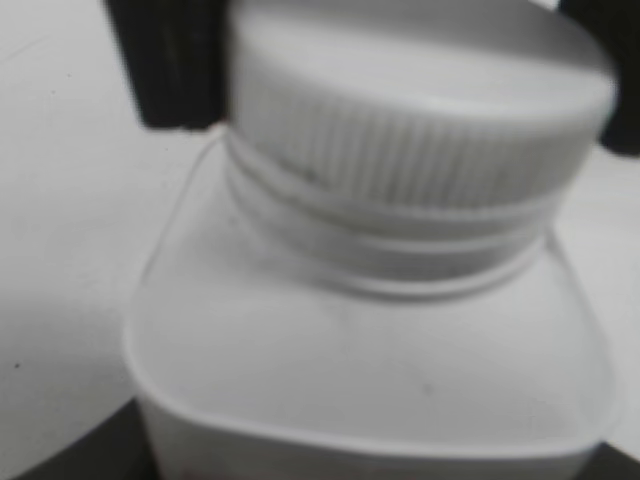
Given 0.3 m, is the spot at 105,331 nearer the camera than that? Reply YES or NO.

YES

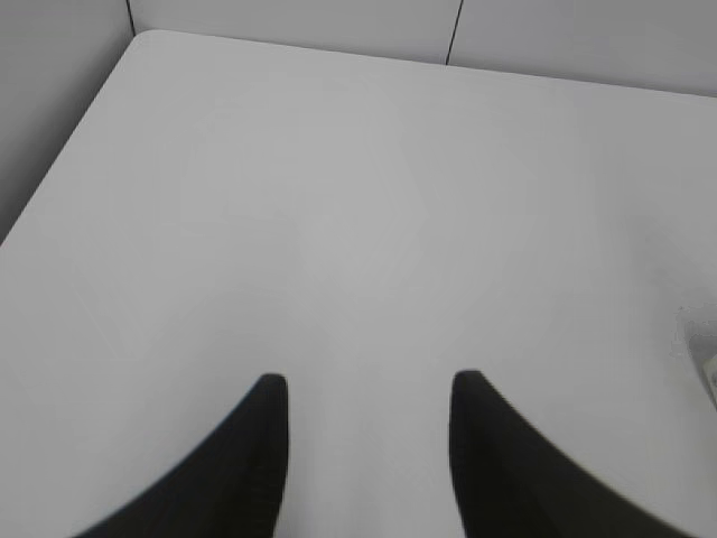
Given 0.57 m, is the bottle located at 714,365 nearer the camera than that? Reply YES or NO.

YES

